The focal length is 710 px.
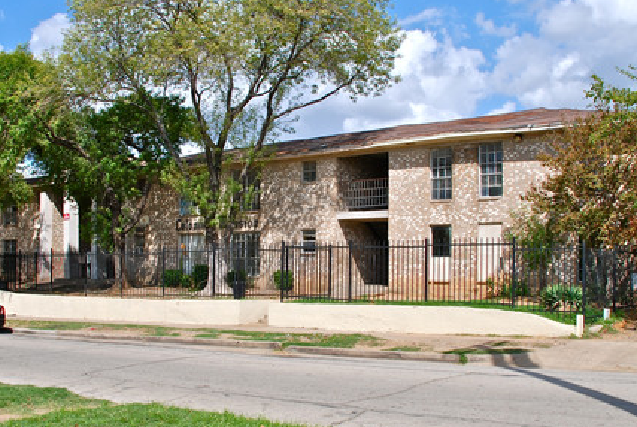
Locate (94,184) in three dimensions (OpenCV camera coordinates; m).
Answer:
(-10.70, -1.38, 33.75)

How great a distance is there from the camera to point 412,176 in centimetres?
2744

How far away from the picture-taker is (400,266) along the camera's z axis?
2688 cm

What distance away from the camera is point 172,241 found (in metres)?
35.6

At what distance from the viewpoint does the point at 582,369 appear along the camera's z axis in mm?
13193

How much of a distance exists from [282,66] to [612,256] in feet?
47.2

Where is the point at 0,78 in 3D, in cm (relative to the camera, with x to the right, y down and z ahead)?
(-1476, -626, 3291)

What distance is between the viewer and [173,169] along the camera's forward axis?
3124 cm

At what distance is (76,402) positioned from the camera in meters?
9.09

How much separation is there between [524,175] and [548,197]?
12.2ft

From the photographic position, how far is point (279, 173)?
1250 inches

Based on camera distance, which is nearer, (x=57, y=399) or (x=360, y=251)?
(x=57, y=399)

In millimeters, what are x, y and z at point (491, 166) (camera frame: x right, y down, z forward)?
(6221, -1679, 25794)

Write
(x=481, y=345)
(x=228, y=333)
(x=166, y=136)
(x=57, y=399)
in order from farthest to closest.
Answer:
1. (x=166, y=136)
2. (x=228, y=333)
3. (x=481, y=345)
4. (x=57, y=399)

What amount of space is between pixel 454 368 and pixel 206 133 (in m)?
17.8

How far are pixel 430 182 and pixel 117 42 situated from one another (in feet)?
43.7

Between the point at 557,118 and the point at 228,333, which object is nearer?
the point at 228,333

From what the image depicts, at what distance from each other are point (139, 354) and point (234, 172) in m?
18.3

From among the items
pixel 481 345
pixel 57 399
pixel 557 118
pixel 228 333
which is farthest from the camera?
pixel 557 118

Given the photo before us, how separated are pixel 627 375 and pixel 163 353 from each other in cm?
970

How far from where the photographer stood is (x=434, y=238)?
27211 mm

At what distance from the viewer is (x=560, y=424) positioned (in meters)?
7.90
